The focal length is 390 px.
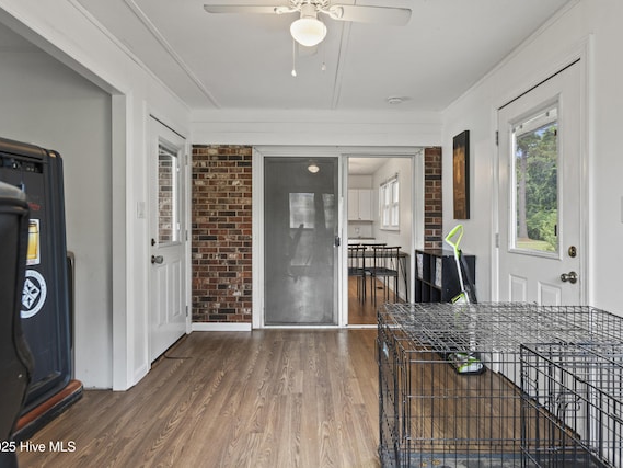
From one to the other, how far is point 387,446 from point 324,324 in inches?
99.5

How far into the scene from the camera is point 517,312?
1.70m

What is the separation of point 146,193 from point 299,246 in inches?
70.6

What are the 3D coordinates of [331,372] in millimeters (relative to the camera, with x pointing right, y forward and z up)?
(157, 3020, -1083)

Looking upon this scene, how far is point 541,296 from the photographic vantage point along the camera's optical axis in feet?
7.74

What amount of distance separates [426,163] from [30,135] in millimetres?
3504

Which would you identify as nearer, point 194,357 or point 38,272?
point 38,272

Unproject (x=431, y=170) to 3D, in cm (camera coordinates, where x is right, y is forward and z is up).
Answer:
(132, 417, 70)

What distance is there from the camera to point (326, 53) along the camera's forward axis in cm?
272

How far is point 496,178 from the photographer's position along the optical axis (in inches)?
114

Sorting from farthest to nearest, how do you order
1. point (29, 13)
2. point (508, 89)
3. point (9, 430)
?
point (508, 89) > point (29, 13) > point (9, 430)

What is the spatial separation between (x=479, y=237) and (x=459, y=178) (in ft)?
2.26

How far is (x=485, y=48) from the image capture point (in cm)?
260

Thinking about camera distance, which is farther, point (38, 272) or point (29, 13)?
point (29, 13)

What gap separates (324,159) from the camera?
4.31m

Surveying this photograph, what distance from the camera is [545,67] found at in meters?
2.27

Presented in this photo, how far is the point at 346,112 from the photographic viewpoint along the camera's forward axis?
4.11 meters

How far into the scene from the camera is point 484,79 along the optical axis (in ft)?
10.2

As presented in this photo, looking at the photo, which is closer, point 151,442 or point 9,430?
point 9,430

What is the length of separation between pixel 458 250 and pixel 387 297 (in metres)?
3.09

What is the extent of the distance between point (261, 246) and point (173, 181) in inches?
44.6

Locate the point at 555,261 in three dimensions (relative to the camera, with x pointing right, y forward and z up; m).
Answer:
(1.44, 2.21, -0.16)

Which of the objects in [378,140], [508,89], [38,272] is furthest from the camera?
[378,140]
